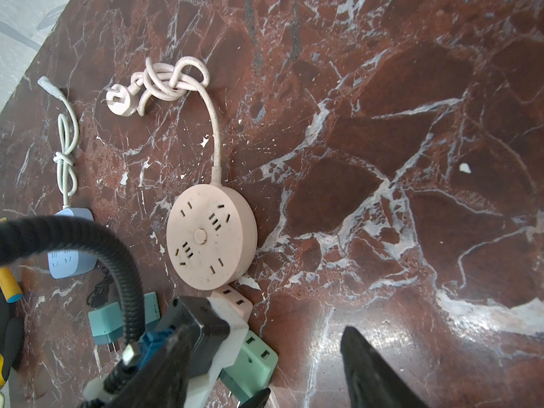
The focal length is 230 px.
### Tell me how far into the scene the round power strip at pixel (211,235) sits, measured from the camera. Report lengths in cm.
22.5 centimeters

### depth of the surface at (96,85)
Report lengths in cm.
37.1 centimeters

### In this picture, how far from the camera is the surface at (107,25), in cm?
36.2 centimeters

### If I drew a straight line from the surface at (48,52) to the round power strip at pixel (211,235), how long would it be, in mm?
555 millimeters

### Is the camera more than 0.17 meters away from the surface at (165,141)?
yes

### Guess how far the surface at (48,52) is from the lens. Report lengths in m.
0.451 meters

